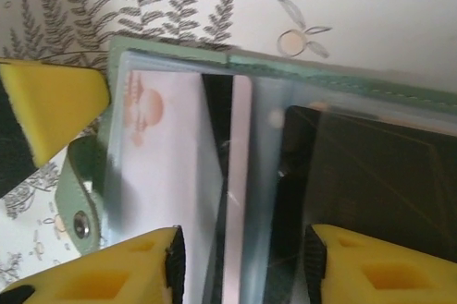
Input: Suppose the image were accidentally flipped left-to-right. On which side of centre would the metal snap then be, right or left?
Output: Right
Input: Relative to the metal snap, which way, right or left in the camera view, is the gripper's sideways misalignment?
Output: Right
